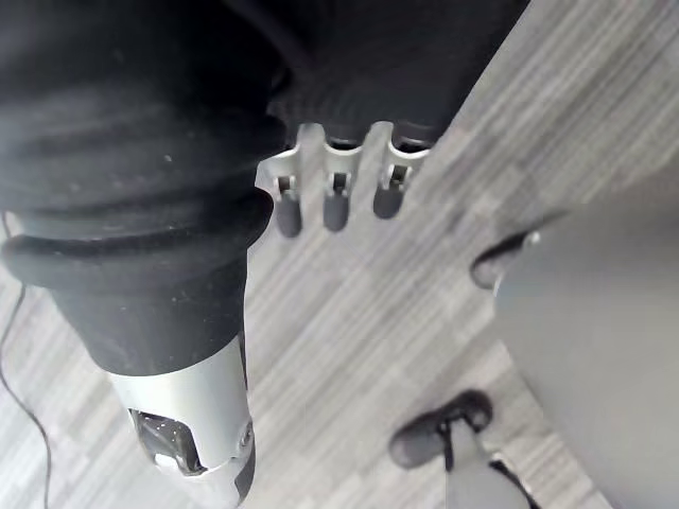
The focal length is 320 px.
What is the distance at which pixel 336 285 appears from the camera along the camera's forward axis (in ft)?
1.880

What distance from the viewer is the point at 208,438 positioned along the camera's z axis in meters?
0.122

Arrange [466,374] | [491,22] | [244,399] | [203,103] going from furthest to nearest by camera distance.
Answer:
[466,374] > [244,399] > [491,22] > [203,103]

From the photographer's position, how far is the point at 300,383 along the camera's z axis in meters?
0.595

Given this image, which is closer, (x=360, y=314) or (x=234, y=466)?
(x=234, y=466)

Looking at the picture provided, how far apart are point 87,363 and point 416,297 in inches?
27.70

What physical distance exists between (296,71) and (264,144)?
0.021 metres

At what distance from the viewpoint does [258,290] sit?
0.604 metres

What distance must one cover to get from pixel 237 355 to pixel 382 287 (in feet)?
1.492

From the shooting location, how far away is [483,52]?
98mm

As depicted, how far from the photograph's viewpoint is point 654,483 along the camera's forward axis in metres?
0.142

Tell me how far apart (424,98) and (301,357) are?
0.559 meters

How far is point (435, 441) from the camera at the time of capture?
540mm

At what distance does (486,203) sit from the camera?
0.522m

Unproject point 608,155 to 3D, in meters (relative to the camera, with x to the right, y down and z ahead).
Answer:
(0.436, -0.178, 0.485)

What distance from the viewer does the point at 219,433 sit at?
125 mm

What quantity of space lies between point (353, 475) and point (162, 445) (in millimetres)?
573

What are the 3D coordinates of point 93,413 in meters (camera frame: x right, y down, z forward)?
(-0.512, 0.313, 0.680)

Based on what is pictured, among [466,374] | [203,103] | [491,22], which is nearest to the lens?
[203,103]

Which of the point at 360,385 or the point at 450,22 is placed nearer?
the point at 450,22

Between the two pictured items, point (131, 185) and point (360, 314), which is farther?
point (360, 314)

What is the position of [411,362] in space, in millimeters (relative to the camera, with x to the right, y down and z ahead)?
(142, 165, 554)

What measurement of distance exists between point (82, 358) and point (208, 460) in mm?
749
